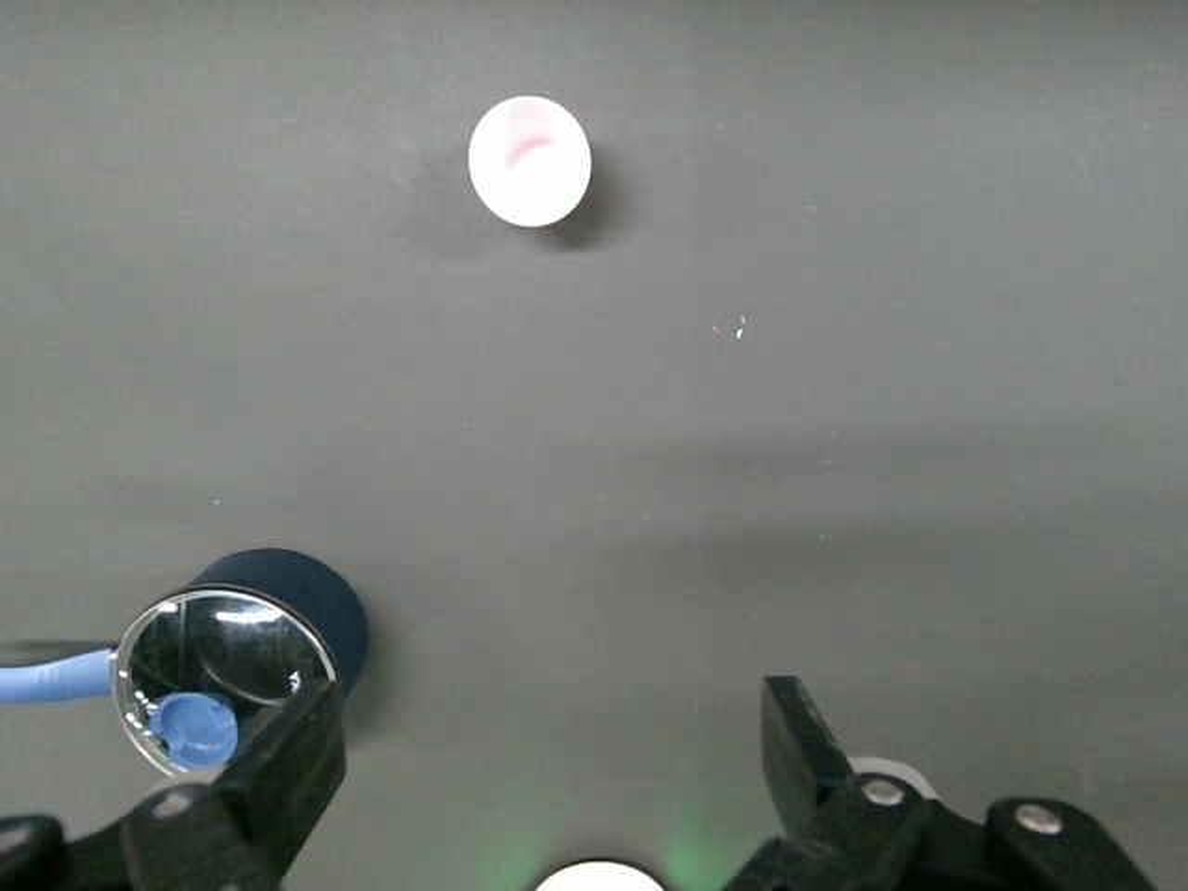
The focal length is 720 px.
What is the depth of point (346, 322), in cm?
55.0
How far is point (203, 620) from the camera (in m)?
0.541
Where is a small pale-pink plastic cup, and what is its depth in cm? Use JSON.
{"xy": [531, 164], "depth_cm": 51.9}
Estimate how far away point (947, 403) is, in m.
0.565
